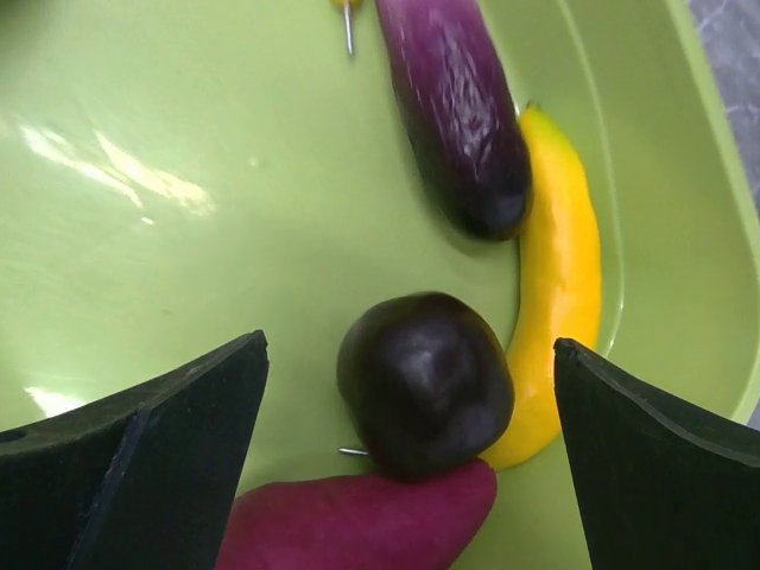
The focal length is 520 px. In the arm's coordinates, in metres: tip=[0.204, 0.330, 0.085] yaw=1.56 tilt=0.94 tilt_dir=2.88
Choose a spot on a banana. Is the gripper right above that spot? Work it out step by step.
Banana: pixel (558, 242)
Going straight down, the gripper lands at: (384, 340)
Gap right in the image ≈ 0.079 m
Gap up in the image ≈ 0.037 m
Image right, in the arm's axes = (cos(yaw), sin(yaw)) = (cos(1.56), sin(1.56)) = (0.011, 1.000)
Image up, in the arm's axes = (-sin(yaw), cos(yaw)) = (-1.000, 0.011)
Move = gap right * image right + gap up * image up = 0.079 * (0.011, 1.000) + 0.037 * (-1.000, 0.011) = (-0.036, 0.079) m
New position = tip + move = (0.204, 0.330) + (-0.036, 0.079) = (0.168, 0.409) m
Length of the move = sqrt((-0.036)^2 + 0.079^2) = 0.087 m
Lined up (within 0.02 m)? 0.087 >= 0.02, so no
